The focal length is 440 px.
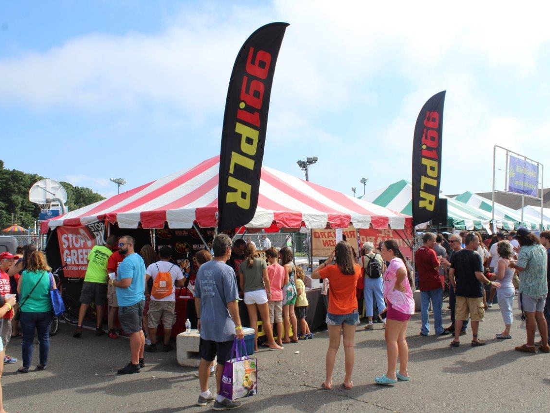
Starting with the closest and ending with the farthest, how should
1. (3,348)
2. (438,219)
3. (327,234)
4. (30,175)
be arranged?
(3,348) < (438,219) < (327,234) < (30,175)

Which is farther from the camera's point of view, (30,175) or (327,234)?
(30,175)

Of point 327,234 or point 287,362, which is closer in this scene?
point 287,362

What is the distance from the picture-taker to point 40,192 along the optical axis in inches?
620

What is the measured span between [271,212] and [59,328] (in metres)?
4.92

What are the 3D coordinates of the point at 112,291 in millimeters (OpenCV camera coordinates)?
(-2810, 1476, 7611)

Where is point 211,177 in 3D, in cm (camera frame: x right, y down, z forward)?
(-130, -59, 897)

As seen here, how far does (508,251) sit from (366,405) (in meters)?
4.09

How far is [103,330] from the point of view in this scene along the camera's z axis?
26.4 ft

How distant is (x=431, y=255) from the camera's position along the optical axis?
747cm

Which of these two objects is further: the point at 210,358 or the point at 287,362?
the point at 287,362

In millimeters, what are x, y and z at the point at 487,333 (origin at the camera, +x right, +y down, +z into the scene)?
(3681, 2201, 7692)

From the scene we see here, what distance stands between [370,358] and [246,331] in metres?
1.92

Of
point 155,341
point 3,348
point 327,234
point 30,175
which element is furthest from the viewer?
point 30,175

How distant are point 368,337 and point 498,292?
2.29 metres

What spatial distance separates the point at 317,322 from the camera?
825 cm

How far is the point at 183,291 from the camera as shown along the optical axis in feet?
24.2

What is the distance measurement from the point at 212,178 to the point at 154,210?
164 cm

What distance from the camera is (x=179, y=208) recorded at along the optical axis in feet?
24.0

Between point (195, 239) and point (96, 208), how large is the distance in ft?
8.05

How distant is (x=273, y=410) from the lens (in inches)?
172

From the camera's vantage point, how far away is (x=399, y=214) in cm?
1073

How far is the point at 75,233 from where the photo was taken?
9.62 metres
